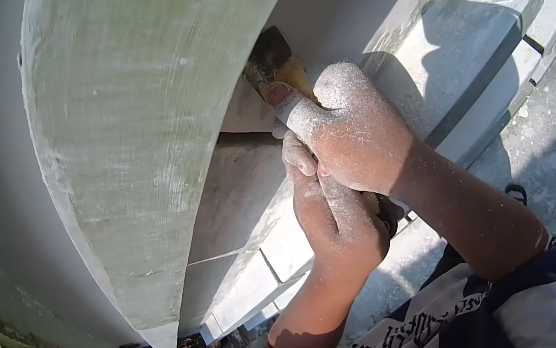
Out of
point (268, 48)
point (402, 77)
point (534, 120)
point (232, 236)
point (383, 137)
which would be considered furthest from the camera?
point (534, 120)

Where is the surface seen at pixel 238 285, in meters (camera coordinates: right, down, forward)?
(-0.110, 0.282, 0.603)

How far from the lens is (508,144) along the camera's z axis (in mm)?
771

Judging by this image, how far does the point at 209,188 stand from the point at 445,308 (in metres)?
0.383

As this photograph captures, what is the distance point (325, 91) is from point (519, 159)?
119.1cm

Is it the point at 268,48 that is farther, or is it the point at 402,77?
the point at 402,77

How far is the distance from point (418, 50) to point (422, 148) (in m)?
0.131

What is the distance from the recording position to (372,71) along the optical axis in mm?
235

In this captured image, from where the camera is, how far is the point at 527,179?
0.714 m

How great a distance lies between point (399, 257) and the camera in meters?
1.279

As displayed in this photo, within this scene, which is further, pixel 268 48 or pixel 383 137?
pixel 268 48

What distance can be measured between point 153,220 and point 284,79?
0.400 feet

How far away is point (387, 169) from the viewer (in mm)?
140

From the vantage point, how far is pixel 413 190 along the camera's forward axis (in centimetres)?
14.7

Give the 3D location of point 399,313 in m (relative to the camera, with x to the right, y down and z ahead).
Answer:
(0.186, 0.232, 0.334)

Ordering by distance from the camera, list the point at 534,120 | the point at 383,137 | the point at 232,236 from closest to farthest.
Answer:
the point at 383,137 < the point at 232,236 < the point at 534,120

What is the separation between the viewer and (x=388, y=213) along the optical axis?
0.194m

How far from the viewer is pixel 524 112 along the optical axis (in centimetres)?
68.7

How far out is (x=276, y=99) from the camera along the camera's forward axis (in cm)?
16.3

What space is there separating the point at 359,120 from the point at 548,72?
1.296 meters

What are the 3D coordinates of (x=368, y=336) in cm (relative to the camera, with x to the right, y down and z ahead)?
(11.7, 23.5, 29.0)

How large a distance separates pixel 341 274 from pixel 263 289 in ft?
1.161

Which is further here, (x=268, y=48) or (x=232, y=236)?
(x=232, y=236)
